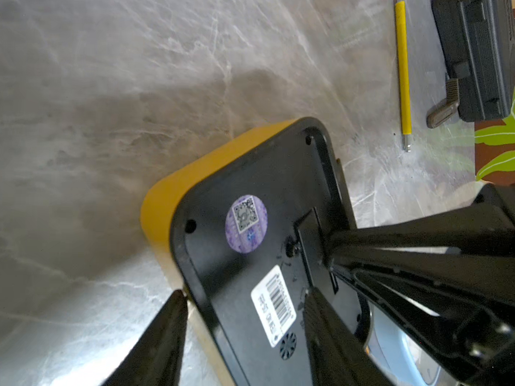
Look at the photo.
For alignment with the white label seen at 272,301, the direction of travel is right.
